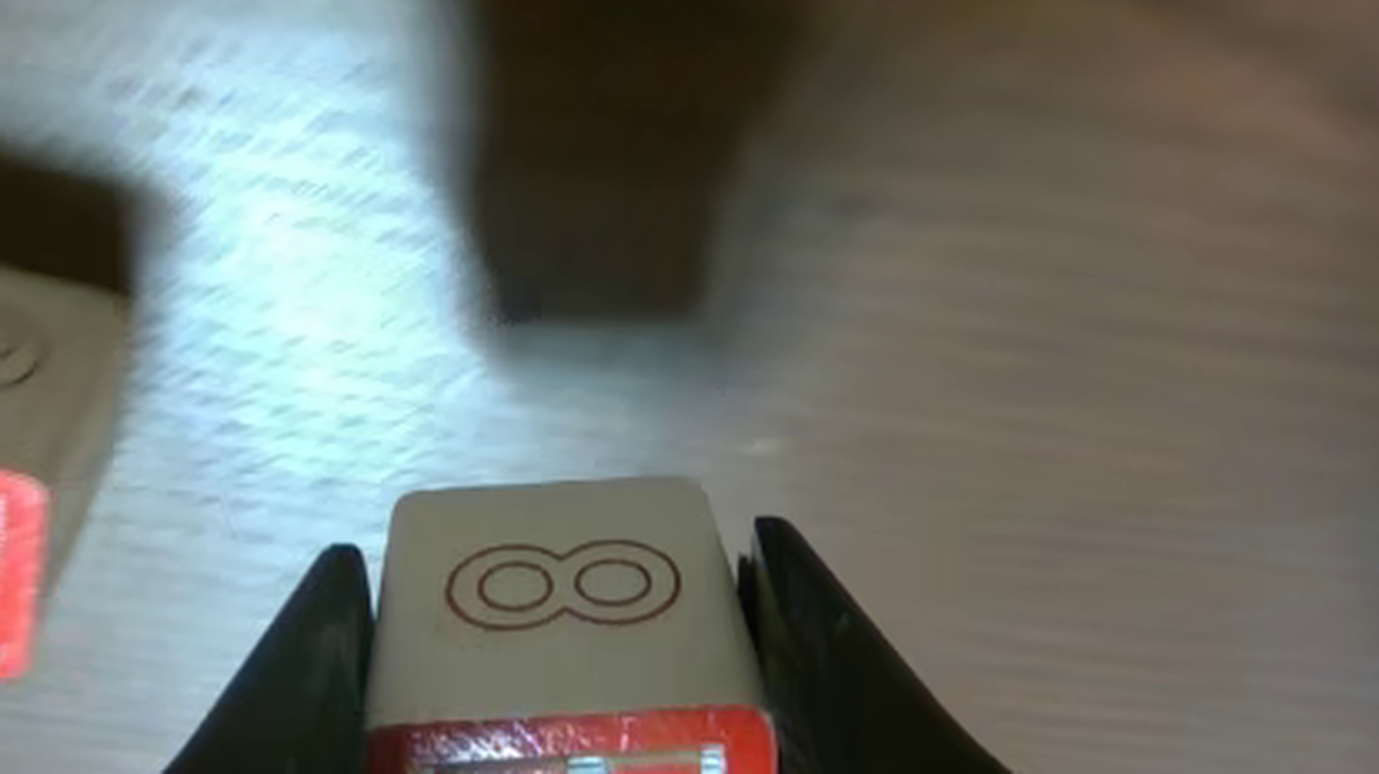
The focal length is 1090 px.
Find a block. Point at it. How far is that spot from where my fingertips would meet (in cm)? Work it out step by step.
Where the fingertips would meet: pixel (528, 629), depth ≈ 9.5 cm
Block: pixel (565, 715), depth ≈ 7.6 cm
Forward = object depth - fingertip depth = 7.6 - 9.5 = -1.9 cm
Right of the fingertips ≈ 0.3 cm
Down from the fingertips ≈ -0.1 cm
Distance = √(forward² + right² + down²) = √((-1.9)² + 0.3² + (-0.1)²) = 1.9 cm
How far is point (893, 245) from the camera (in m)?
0.123
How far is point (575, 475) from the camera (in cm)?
13.9
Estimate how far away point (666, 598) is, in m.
0.085
